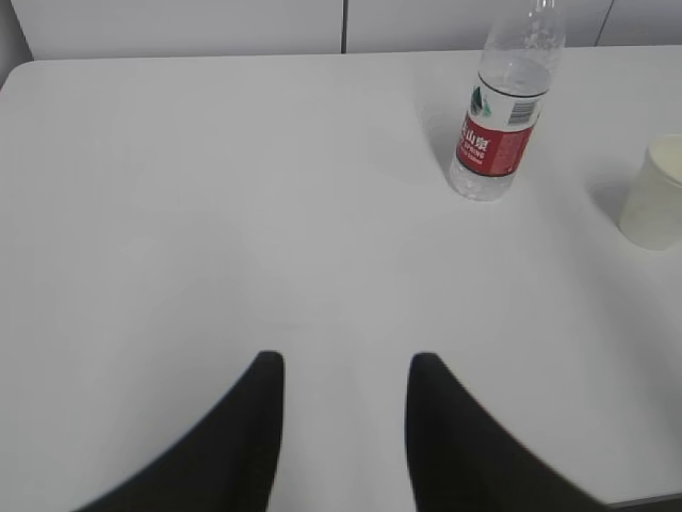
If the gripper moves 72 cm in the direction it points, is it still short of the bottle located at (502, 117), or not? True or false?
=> false
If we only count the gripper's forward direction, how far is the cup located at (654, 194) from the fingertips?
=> Moving straight along its axis, the tool tip reaches the level of the cup located at (654, 194) after 33.0 cm.
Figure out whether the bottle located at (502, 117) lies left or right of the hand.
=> The lateral correction needed for the bottle located at (502, 117) is to the right.
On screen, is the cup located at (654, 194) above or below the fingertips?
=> In the image, the cup located at (654, 194) is above the fingertips.
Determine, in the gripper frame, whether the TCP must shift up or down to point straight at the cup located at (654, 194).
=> For pointing at the cup located at (654, 194), the required vertical shift in the gripper frame is down.
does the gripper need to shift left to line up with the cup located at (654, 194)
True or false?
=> false
